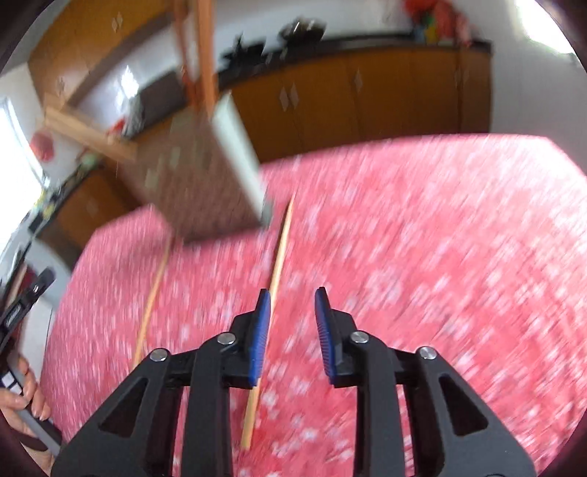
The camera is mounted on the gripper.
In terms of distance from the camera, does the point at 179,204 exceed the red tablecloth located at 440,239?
yep
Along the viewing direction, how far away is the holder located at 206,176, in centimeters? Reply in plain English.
The holder located at 206,176 is at a depth of 20.2 centimeters.
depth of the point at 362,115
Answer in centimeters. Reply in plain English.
The point at 362,115 sits 116.8 centimeters from the camera.
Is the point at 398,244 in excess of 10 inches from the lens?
nope
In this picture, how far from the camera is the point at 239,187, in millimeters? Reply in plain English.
The z-distance from the camera to the point at 239,187 is 216 millimeters.
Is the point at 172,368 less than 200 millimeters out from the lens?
yep
